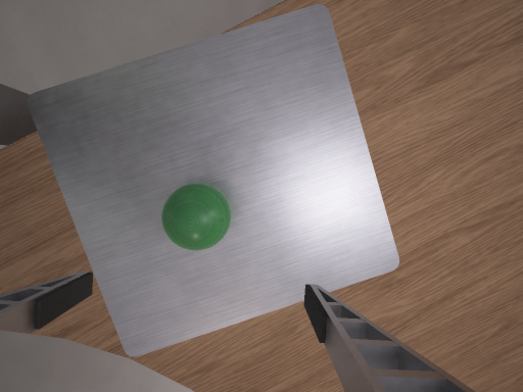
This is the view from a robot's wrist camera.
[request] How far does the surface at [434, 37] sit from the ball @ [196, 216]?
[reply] 351 mm
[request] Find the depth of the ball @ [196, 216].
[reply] 236 mm
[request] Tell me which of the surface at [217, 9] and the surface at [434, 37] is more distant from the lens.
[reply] the surface at [217, 9]
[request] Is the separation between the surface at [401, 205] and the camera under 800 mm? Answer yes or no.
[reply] yes
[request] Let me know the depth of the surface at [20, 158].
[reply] 293 mm
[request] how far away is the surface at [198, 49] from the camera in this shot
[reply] 293 mm
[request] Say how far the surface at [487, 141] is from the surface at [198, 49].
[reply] 375 mm
